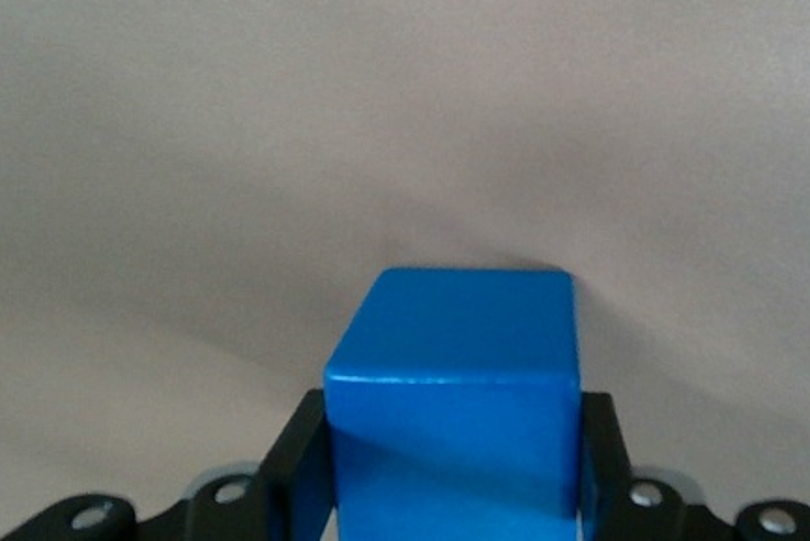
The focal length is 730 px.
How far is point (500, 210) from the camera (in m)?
0.176
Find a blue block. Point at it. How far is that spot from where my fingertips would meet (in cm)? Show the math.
Where the fingertips would meet: at (464, 433), depth ≈ 16.4 cm
Blue block: at (451, 377), depth ≈ 13.6 cm
Ahead = object depth - fingertip depth = 13.6 - 16.4 = -2.8 cm
Right of the fingertips ≈ 0.0 cm
Down from the fingertips ≈ -2.1 cm
Distance = √(ahead² + right² + down²) = √((-2.8)² + 0.0² + (-2.1)²) = 3.5 cm
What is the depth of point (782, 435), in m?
0.188
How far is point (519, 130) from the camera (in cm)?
17.1
